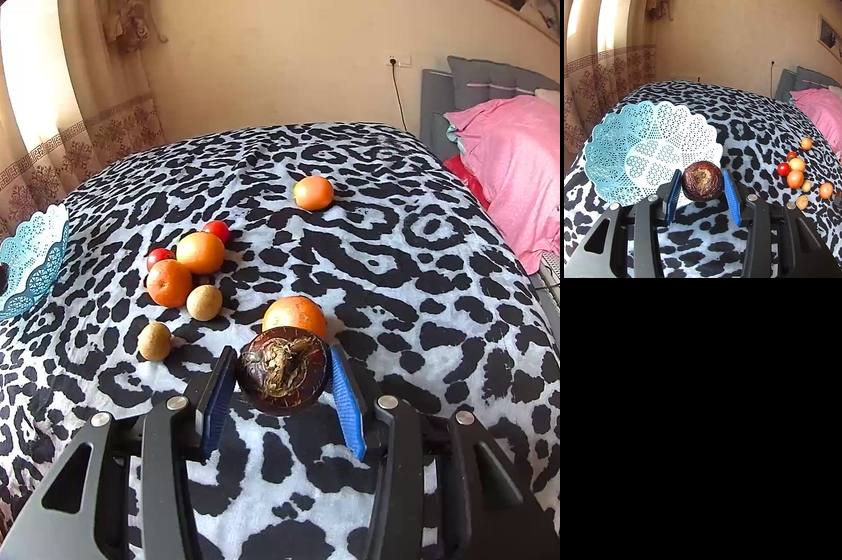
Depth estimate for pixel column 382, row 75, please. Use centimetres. 114.6 cm
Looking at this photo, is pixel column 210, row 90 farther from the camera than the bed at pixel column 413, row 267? Yes
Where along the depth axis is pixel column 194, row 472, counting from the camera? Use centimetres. 11.9 cm
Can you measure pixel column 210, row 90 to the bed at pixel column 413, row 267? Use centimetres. 165.7 cm
